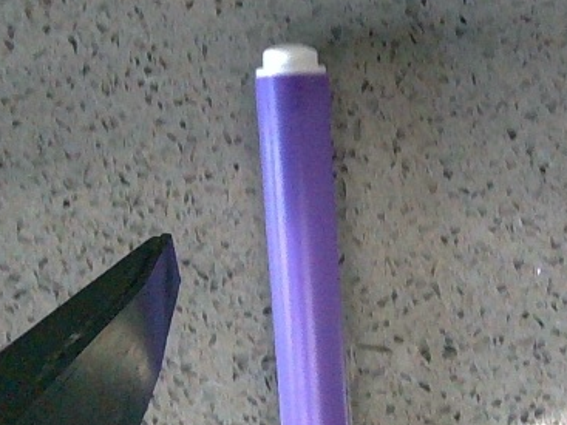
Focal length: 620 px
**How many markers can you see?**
I can see one marker.

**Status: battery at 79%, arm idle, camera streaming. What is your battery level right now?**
My battery is at 79%.

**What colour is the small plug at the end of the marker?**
The plug at the end is white.

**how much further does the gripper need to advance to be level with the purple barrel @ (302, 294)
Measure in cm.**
2.0cm.

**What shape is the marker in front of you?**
It is long and thin, like a straight rod.

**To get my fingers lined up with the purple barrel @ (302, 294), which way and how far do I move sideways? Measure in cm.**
2.2cm to the left.

